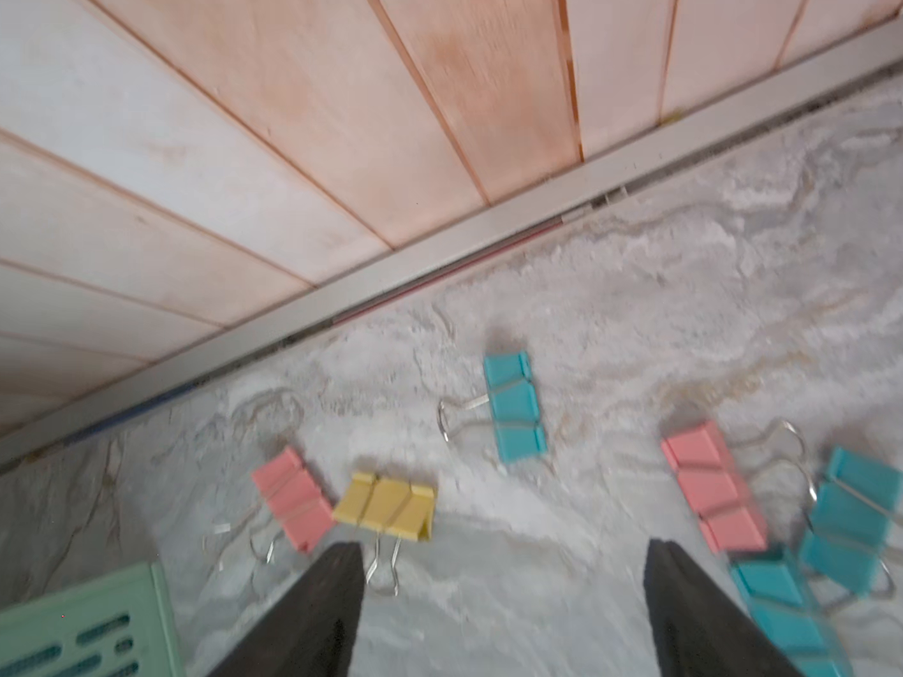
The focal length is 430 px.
[request] The pink clip at (x=716, y=491) width in millimeters? Just the number.
[reply] 26
